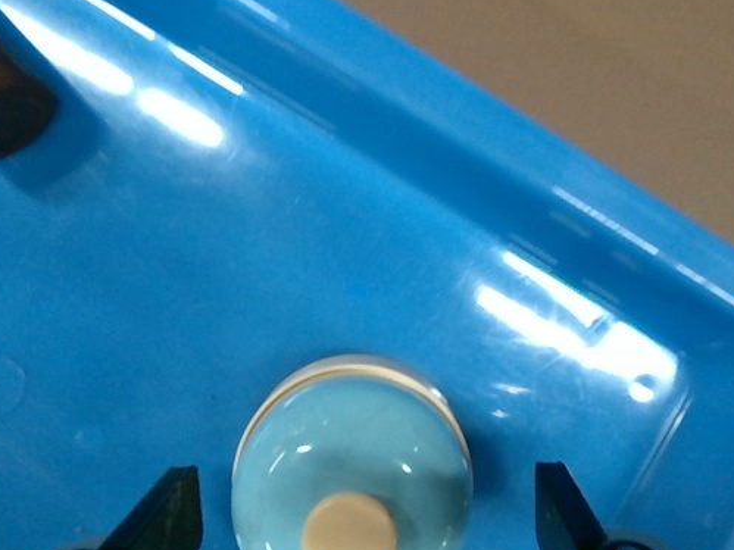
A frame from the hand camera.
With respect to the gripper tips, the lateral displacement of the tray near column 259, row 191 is 3.0 centimeters to the left.
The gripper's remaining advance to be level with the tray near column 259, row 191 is 0.7 centimeters.
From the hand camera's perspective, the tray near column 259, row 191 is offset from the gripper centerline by 8.1 centimeters up.
